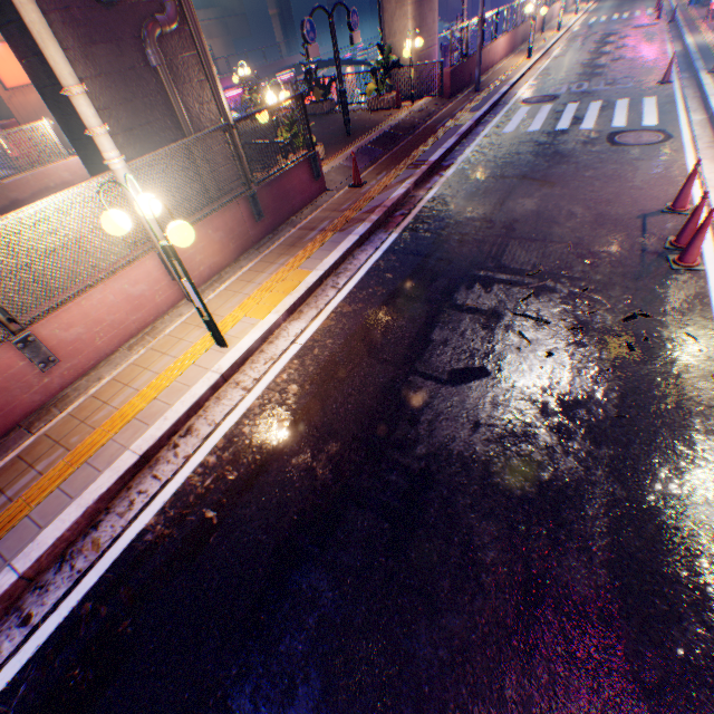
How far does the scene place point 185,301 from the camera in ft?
21.3

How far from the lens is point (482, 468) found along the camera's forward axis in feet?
11.9

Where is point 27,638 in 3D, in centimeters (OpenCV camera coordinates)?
(-293, 251, 318)

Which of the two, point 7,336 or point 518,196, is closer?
point 7,336

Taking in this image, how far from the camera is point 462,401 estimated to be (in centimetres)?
426

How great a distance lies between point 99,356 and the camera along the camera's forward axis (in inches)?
218

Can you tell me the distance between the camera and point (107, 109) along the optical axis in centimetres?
615

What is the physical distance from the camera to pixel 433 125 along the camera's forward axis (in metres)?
12.7

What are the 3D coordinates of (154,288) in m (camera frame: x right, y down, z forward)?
(-3.42, -1.16, 6.03)

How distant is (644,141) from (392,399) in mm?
10308

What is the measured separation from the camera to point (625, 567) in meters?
2.85

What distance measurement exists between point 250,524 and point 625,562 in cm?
331

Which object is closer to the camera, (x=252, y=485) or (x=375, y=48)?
(x=252, y=485)

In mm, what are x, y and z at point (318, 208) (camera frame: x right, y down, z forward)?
(-950, -3676, 8812)

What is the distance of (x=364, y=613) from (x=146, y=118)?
28.1 feet

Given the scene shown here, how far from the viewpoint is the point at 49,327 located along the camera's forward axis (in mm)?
4883

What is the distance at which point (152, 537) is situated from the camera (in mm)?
3668

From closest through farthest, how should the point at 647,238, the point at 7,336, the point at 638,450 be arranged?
the point at 638,450 < the point at 7,336 < the point at 647,238

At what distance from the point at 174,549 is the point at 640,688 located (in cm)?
389

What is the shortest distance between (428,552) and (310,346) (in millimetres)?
3251

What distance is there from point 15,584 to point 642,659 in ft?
17.3

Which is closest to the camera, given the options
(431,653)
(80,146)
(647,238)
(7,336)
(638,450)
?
(431,653)

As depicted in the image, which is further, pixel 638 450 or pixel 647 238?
pixel 647 238
